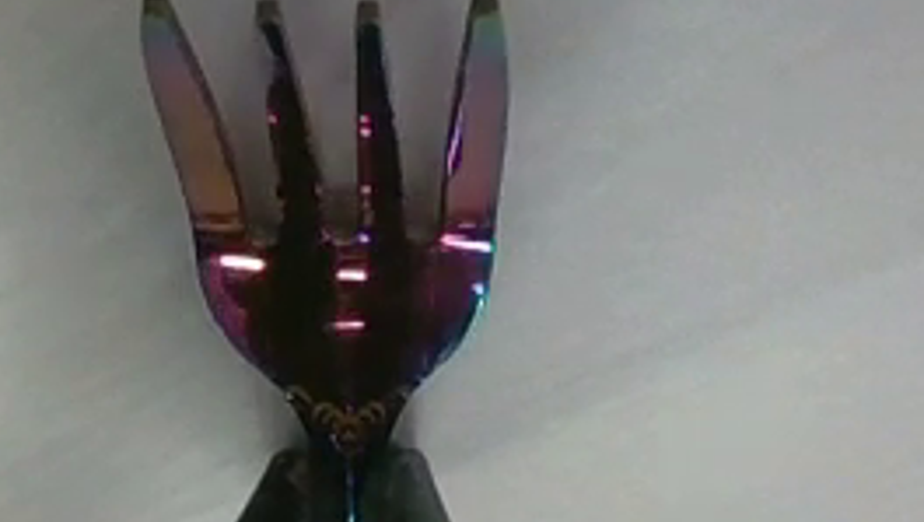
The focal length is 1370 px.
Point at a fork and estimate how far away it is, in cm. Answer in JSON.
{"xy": [334, 292], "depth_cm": 12.2}
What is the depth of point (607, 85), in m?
0.116
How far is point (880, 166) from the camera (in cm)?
12.3
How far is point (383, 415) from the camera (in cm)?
13.1
